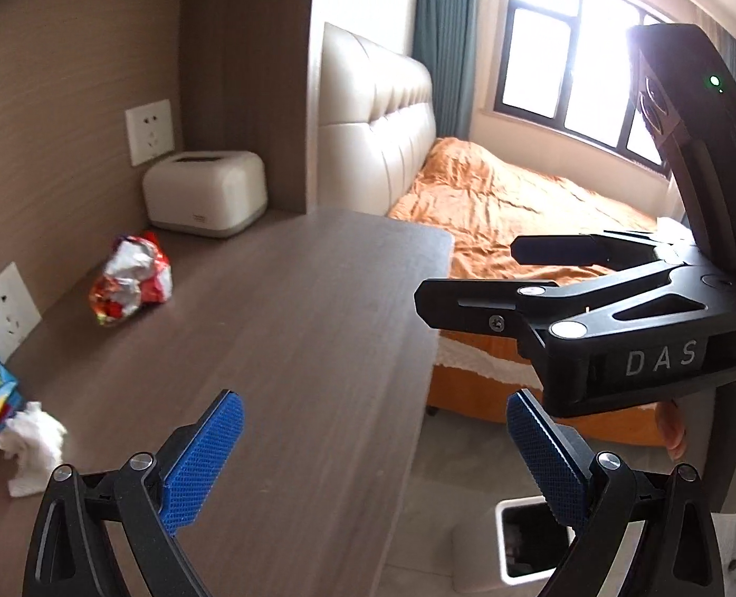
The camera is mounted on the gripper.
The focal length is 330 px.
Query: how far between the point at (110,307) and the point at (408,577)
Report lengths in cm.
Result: 93 centimeters
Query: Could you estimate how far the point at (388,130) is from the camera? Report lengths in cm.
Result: 90 centimeters
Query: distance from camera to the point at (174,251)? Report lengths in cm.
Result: 36 centimeters
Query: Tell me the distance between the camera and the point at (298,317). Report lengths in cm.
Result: 28 centimeters
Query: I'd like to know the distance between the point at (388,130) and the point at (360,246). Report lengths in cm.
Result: 68 centimeters
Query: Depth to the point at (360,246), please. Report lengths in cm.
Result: 39 centimeters
